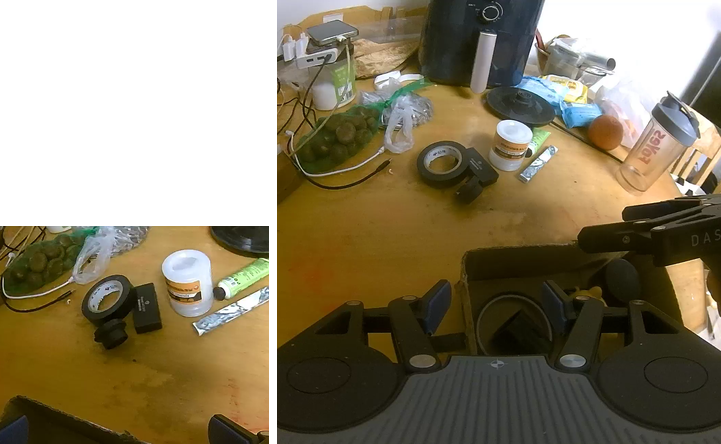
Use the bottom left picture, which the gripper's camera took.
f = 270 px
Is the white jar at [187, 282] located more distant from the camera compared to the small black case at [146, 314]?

no

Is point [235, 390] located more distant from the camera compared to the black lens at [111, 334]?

no

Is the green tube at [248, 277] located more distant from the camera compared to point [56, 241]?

no

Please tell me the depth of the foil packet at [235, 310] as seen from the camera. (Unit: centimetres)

around 31.0 cm

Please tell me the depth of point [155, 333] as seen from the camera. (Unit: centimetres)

around 33.2 cm

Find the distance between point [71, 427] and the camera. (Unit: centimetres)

around 25.1 cm

